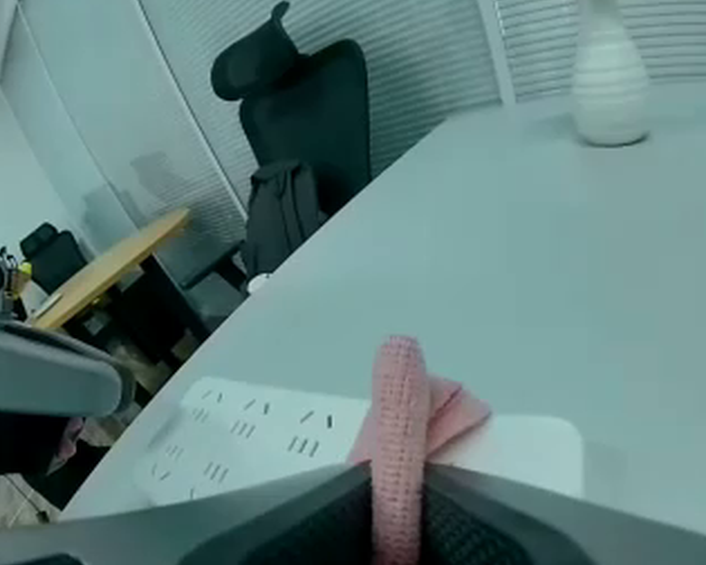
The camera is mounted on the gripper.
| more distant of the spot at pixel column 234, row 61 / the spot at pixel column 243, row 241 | the spot at pixel column 243, row 241 |
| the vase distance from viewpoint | 28.5 cm |
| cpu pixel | not in frame |
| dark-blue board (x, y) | not in frame |
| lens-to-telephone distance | no telephone in this image |
